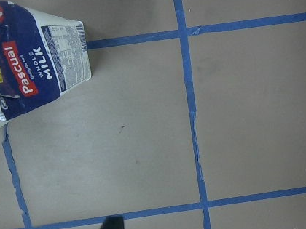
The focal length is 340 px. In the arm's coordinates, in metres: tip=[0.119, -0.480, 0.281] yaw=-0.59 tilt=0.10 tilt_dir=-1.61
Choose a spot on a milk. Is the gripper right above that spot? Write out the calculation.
Milk: pixel (27, 59)
Spot straight below the gripper: (199, 107)
Gap right in the picture ≈ -0.149 m
Gap up in the picture ≈ 0.073 m
Picture right, in the arm's axes = (cos(yaw), sin(yaw)) = (cos(-0.59), sin(-0.59)) = (0.831, -0.556)
Picture up, in the arm's axes = (-sin(yaw), cos(yaw)) = (0.556, 0.831)
Move = gap right · picture right + gap up · picture up = -0.149 · (0.831, -0.556) + 0.073 · (0.556, 0.831) = (-0.083, 0.144) m
Target = tip + move = (0.119, -0.480) + (-0.083, 0.144) = (0.036, -0.336) m
Length of the move = √((-0.083)² + 0.144²) = 0.166 m
Lined up (within 0.02 m)? 0.166 ≥ 0.02, so no
